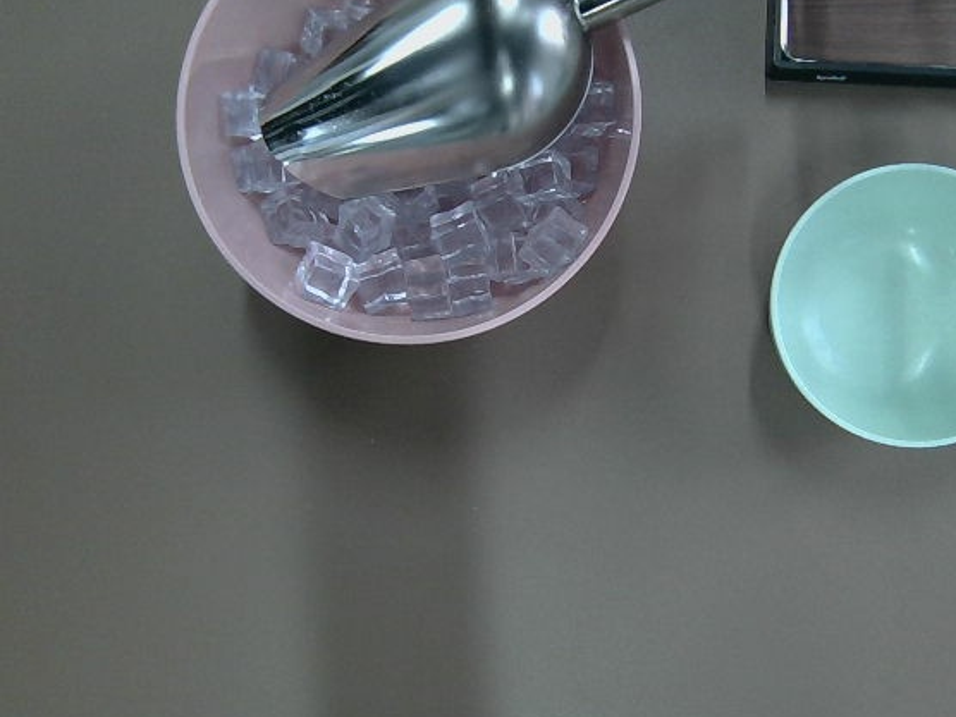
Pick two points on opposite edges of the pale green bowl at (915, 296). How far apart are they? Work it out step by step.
Physical size ≈ 13.5 cm
Edge pixels: (913, 164), (913, 446)
Size in the image = 446 - 164 = 282 px
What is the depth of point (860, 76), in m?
0.428
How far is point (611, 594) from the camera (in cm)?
42.5
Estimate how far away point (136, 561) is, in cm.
42.8
